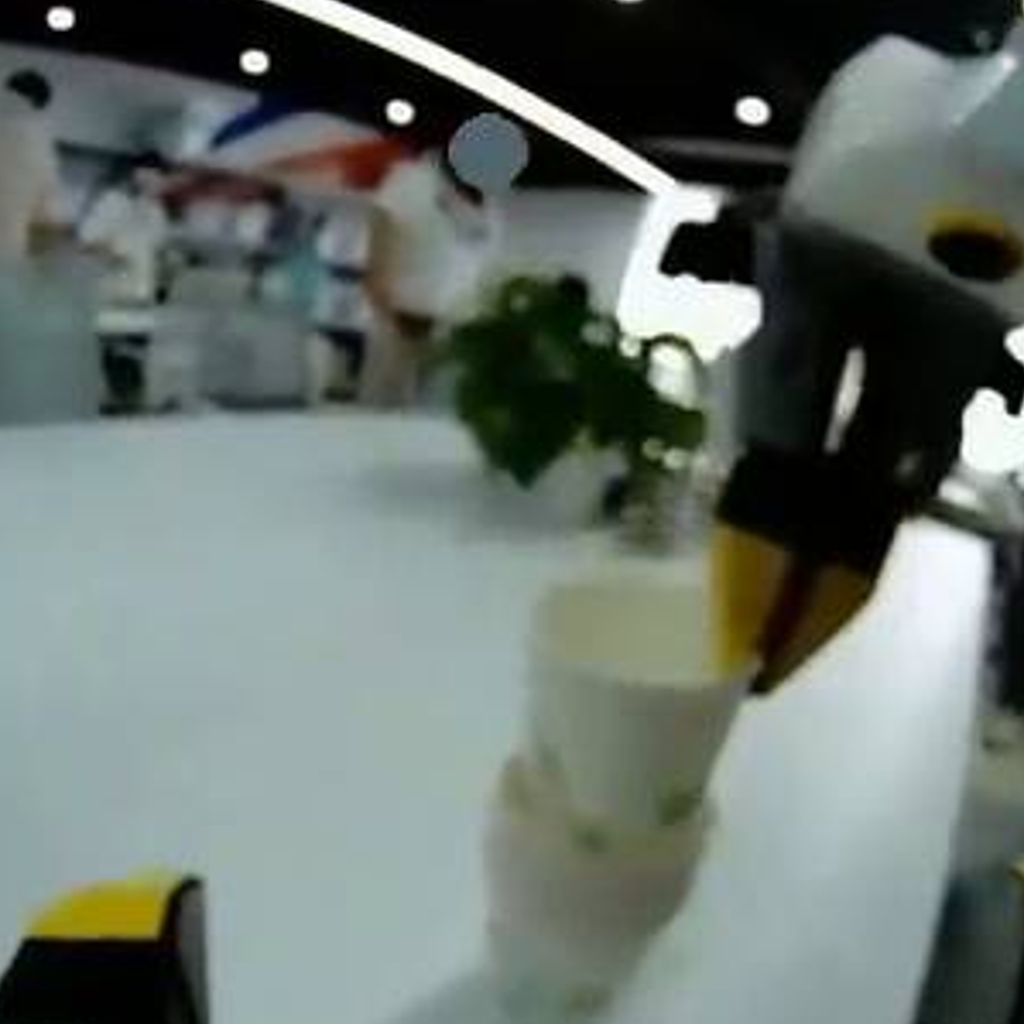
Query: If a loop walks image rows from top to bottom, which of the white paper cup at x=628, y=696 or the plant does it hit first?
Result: the plant
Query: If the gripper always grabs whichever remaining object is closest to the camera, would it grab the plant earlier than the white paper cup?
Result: no
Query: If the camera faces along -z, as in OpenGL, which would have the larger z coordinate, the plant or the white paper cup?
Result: the white paper cup
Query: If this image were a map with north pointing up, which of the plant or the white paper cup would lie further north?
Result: the plant
